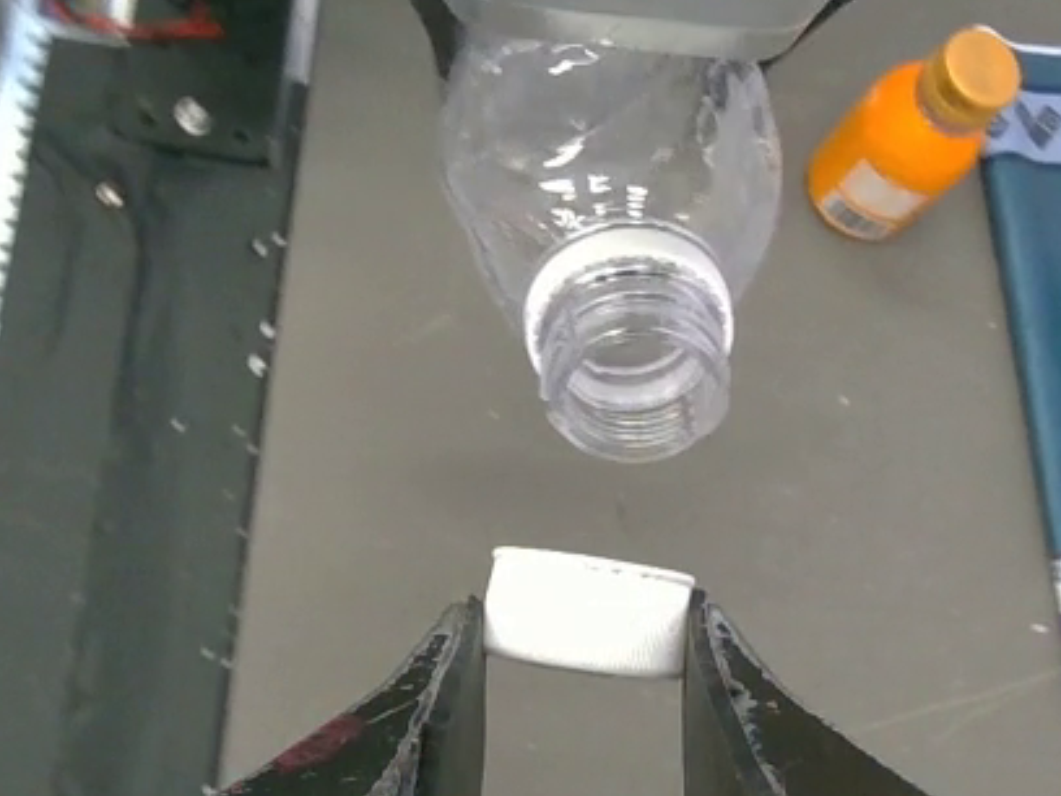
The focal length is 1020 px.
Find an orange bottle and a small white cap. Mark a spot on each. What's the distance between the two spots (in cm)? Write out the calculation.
Orange bottle: at (914, 136), depth ≈ 47.5 cm
Small white cap: at (578, 612), depth ≈ 14.1 cm
Difference in the image plane ≈ 23.3 cm
Depth difference = 47.5 - 14.1 = 33.4 cm
Distance = √(difference in the image plane² + depth difference²) = √(23.3² + 33.4²) = 40.7 cm
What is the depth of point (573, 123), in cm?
15.7
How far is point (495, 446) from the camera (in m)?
0.482
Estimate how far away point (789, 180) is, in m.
0.553
